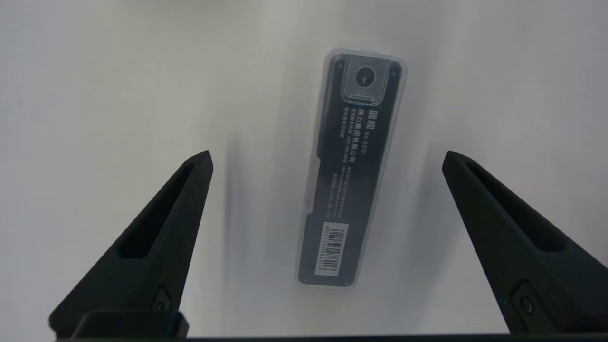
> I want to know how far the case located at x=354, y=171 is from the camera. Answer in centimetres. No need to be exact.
Its depth is about 15 cm.
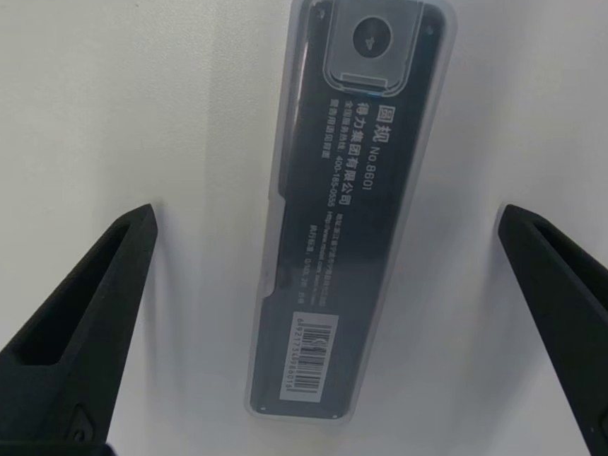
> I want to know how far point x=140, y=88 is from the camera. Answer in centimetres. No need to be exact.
Its depth is about 12 cm.
